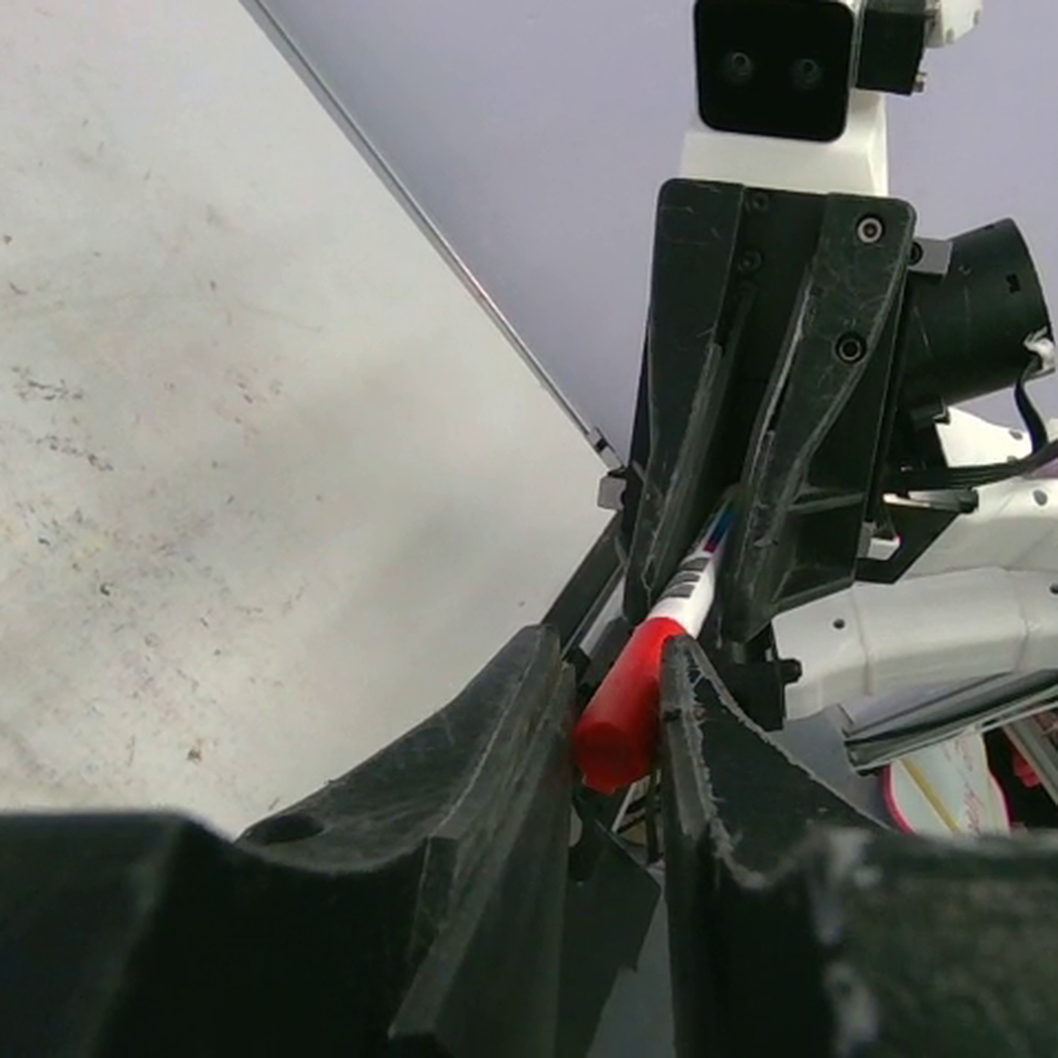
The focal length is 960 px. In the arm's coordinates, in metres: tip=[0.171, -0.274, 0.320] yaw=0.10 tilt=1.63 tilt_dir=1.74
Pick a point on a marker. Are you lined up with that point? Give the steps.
Marker: at (618, 726)
Going straight down, the gripper lands at: (604, 651)
Offset right in the picture: about -0.001 m
Offset up in the picture: about -0.015 m
Picture right, in the arm's axes = (cos(yaw), sin(yaw)) = (cos(0.10), sin(0.10)) = (0.995, 0.100)
Picture up, in the arm's axes = (-sin(yaw), cos(yaw)) = (-0.100, 0.995)
Move = offset right * picture right + offset up * picture up = -0.001 * (0.995, 0.100) + (-0.015) * (-0.100, 0.995) = (0.001, -0.015) m
Goal = tip + move = (0.171, -0.274) + (0.001, -0.015) = (0.172, -0.289) m
Distance to move = sqrt(0.001^2 + (-0.015)^2) = 0.015 m
Lined up (within 0.02 m)? 0.015 < 0.02, so yes
